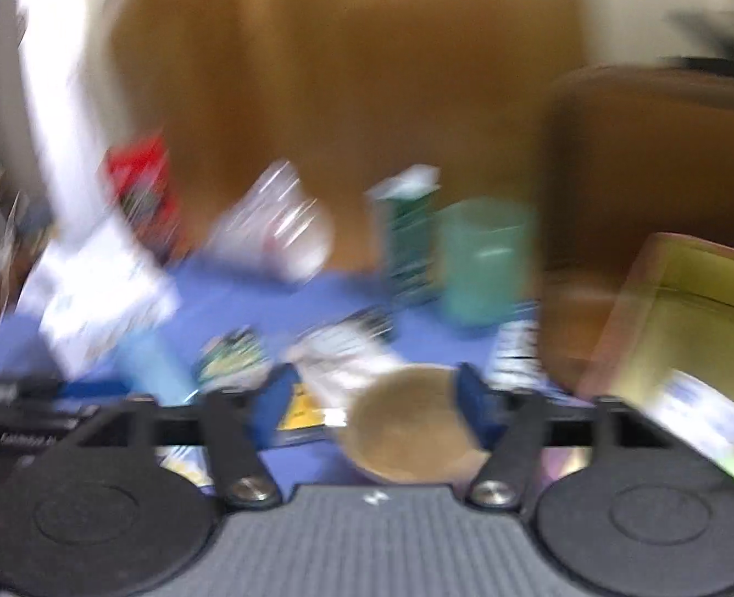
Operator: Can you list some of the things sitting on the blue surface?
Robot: Green cup, green box, clear plastic bag, red packet, round tan object
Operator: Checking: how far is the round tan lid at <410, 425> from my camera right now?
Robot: About 21.7 cm.
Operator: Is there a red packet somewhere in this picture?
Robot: Yes, there is a red packet toward the left at the back.
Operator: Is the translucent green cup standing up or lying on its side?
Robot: The green cup is standing upright.
